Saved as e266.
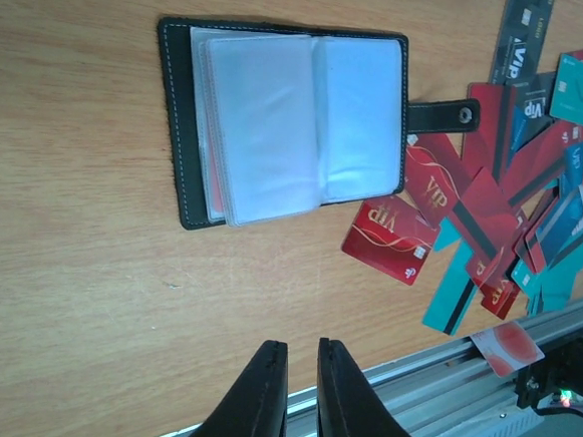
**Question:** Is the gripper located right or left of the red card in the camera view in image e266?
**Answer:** left

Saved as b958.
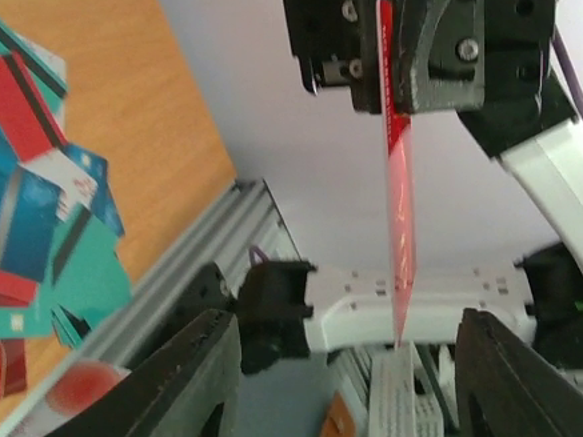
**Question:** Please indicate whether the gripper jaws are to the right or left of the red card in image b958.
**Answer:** right

